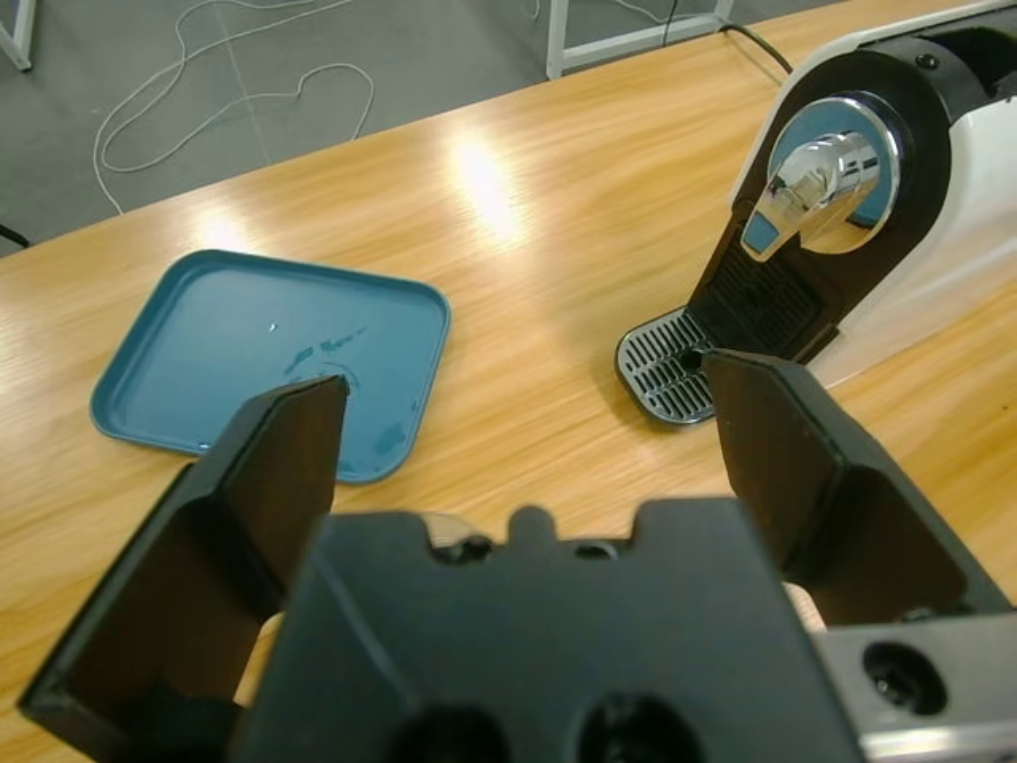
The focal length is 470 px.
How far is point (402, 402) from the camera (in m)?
0.35
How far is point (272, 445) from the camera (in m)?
0.09
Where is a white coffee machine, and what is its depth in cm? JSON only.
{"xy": [870, 231], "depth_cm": 19.8}
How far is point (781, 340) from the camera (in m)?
0.28
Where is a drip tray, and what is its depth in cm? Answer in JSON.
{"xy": [661, 350], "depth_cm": 34.0}
